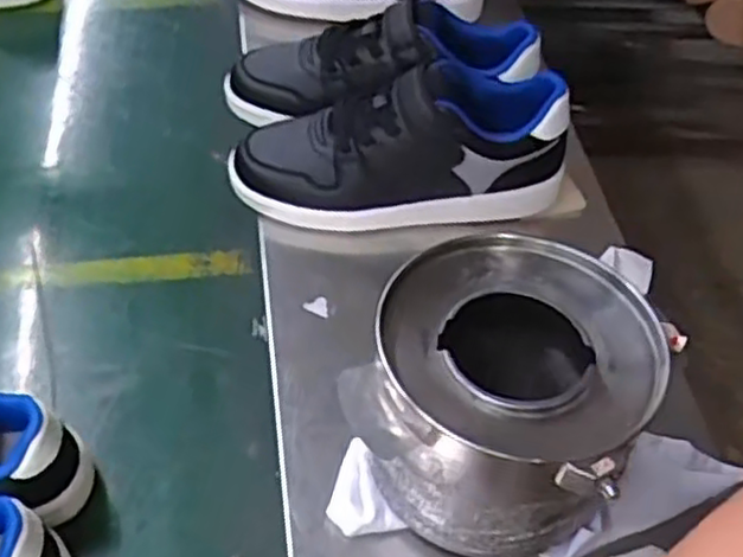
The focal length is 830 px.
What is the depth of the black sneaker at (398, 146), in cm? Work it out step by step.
Edges: (229, 160), (567, 134)
True span across the view ~ 24.1 cm
Span in the image = sqrt((567 - 229)**2 + (160 - 134)**2) = 339 px
Depth = focal length * true span / span in the image = 830 * 24.1 / 339 = 59.0 cm
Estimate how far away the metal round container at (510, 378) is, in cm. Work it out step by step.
Edges: (571, 246), (423, 539)
True span across the view ~ 18.0 cm
Span in the image = sqrt((571 - 423)**2 + (539 - 246)**2) = 328 px
Depth = focal length * true span / span in the image = 830 * 18.0 / 328 = 45.5 cm
